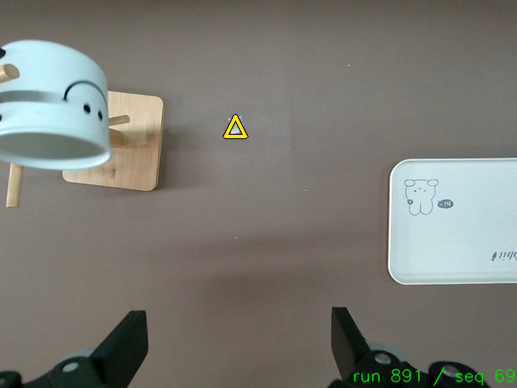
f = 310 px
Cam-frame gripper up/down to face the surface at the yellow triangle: up
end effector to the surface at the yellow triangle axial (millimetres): 391
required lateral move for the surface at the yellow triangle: left
